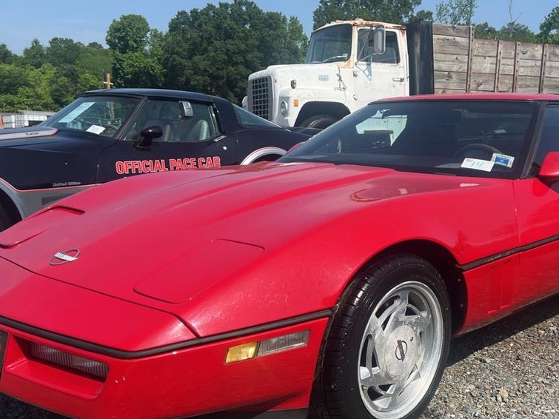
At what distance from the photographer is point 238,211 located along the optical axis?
2.39 metres

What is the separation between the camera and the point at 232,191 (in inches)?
105

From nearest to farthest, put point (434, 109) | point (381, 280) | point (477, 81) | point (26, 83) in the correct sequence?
point (381, 280) → point (434, 109) → point (477, 81) → point (26, 83)

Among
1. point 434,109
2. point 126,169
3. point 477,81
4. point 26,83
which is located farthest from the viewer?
point 26,83

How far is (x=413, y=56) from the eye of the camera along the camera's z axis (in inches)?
407

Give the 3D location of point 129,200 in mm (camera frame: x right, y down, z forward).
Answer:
(-620, -32, 2749)

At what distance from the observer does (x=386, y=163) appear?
10.3 feet

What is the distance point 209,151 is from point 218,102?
533 millimetres

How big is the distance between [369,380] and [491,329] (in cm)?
154

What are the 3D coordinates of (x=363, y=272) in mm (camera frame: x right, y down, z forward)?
(281, 212, 2160)

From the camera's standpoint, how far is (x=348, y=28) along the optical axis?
33.3 ft

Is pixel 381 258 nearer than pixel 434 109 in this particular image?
Yes

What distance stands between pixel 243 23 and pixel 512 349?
217 feet

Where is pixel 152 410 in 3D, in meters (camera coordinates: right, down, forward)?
(-0.36, 0.57, 1.84)

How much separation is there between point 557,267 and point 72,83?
2953 inches

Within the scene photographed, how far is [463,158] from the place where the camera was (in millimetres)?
3057

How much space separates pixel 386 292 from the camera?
2169 millimetres

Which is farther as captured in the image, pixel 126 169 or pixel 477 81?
pixel 477 81

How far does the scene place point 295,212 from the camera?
2.32 metres

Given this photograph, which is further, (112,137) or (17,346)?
(112,137)

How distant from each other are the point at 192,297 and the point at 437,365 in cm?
109

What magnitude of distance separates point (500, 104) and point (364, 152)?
2.43 ft

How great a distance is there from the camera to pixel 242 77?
59.0 metres
